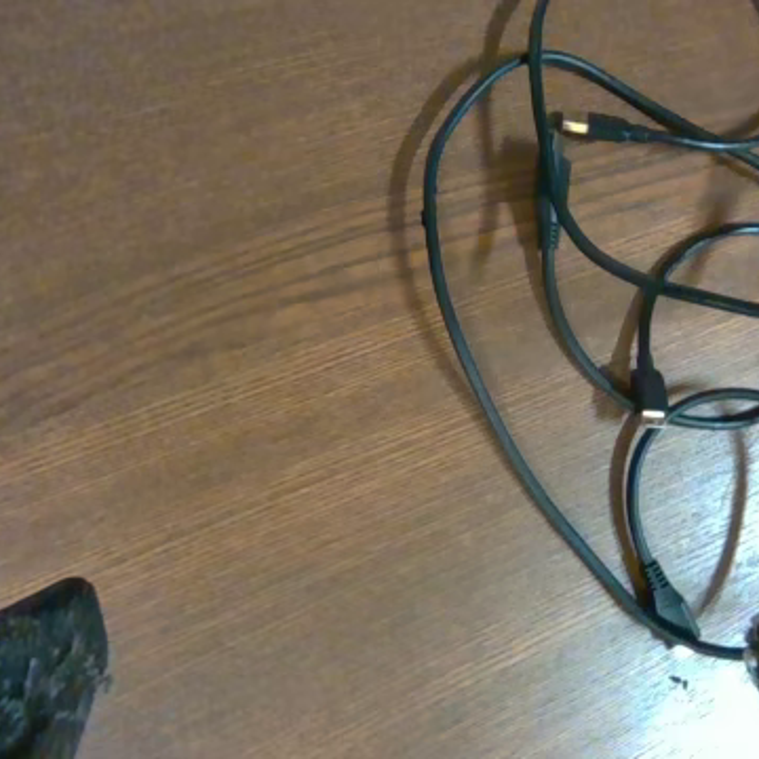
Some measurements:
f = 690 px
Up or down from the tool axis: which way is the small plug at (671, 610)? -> Down
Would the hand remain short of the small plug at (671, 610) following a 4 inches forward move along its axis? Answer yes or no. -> Yes
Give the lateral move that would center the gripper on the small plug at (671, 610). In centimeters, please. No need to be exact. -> Right by 10 centimeters
